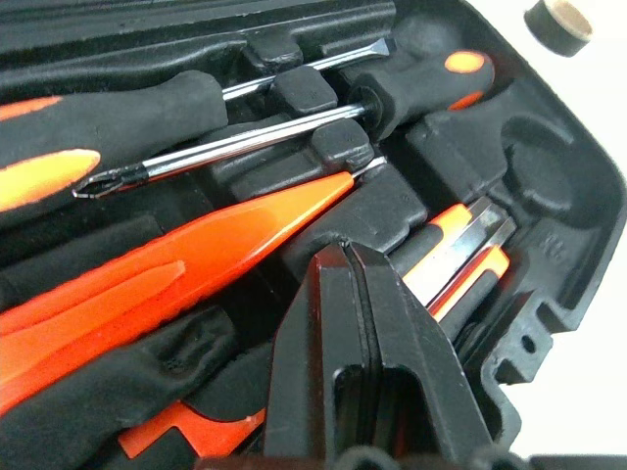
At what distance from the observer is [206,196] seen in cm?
10.4

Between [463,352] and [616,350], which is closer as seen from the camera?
[463,352]

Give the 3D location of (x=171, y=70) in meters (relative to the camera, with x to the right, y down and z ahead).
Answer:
(-0.039, -0.046, 0.107)

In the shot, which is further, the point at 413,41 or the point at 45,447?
the point at 413,41

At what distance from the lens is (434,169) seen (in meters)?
0.13

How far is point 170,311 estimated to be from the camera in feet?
0.27

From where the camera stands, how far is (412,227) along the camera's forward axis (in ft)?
0.38

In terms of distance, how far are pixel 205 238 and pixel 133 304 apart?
0.02 metres

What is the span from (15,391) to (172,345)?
27mm

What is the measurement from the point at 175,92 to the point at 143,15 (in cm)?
2.5

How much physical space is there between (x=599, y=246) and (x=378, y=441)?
0.12 meters

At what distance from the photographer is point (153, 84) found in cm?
10.6

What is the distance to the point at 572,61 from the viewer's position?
245 millimetres

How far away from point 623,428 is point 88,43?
8.01 inches

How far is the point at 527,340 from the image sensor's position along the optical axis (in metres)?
0.11

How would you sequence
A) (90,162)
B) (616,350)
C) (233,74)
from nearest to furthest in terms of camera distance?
(90,162) → (233,74) → (616,350)

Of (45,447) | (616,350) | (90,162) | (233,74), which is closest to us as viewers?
(45,447)

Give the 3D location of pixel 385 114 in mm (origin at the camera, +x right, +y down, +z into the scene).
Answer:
(24, -40, 124)

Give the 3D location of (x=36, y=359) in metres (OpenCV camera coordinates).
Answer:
(-0.049, 0.022, 0.068)

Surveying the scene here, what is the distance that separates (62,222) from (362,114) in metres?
0.09

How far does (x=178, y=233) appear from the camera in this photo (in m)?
0.09

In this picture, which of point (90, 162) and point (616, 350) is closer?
point (90, 162)

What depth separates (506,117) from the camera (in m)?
0.15
